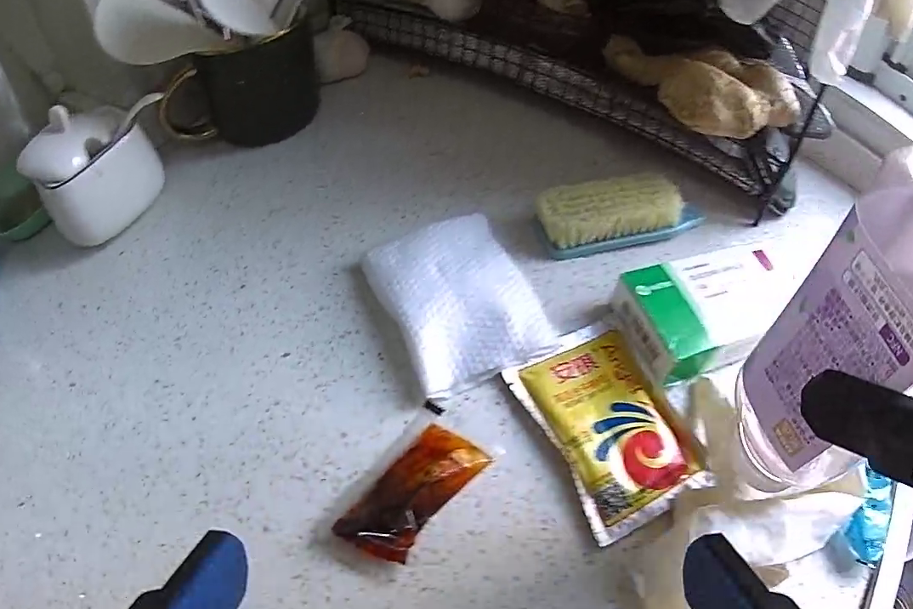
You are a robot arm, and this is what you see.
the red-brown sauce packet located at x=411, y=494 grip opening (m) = 0.029
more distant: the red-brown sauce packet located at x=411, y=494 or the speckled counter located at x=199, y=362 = speckled counter
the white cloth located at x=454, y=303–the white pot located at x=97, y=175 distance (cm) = 23.9
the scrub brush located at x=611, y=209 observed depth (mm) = 276
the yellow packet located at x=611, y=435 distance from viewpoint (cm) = 23.6
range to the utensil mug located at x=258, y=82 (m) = 0.287
